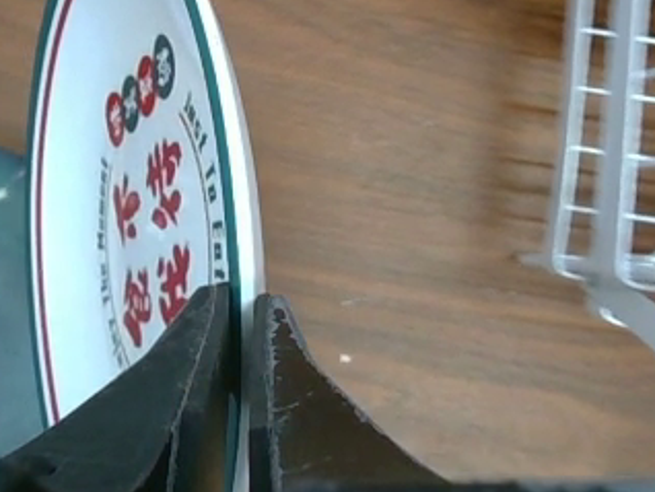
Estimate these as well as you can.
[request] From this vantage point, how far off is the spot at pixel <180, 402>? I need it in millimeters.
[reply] Close to 91 millimeters.
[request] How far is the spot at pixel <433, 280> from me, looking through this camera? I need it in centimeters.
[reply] Depth: 38.8 centimeters.
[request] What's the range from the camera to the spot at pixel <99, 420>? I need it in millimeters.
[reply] It's about 85 millimeters away.
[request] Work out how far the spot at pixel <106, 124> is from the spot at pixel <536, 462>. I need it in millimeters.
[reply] The distance is about 276 millimeters.
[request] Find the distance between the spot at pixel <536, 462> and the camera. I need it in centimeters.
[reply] It's about 39.8 centimeters away.
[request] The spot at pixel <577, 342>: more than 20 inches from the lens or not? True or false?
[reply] False.
